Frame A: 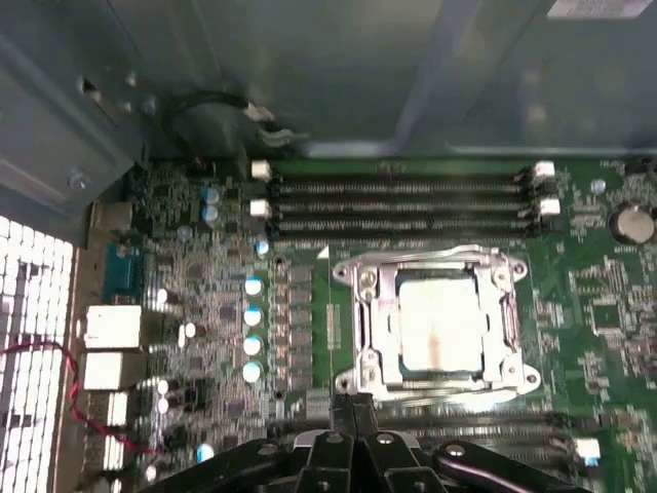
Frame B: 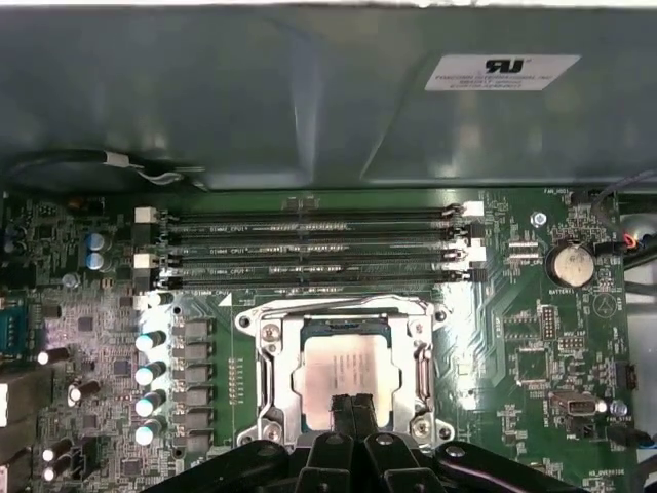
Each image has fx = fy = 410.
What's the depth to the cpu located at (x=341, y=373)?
I'd say 7.4 inches.

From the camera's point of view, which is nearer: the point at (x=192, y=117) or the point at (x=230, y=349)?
The point at (x=192, y=117) is the nearer one.

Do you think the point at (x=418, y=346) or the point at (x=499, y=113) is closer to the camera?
That would be the point at (x=499, y=113).

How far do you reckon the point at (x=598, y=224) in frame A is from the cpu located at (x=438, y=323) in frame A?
My estimate is 4.4 inches.

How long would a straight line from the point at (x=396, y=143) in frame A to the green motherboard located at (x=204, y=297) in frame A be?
Just about 5.1 inches.

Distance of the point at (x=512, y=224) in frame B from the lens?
That's 8.1 inches.

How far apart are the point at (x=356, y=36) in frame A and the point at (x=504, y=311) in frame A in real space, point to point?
Roughly 5.8 inches.

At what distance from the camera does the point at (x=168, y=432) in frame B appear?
That's 7.5 inches.

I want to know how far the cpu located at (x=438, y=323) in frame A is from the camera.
Somewhere near 8.0 inches.

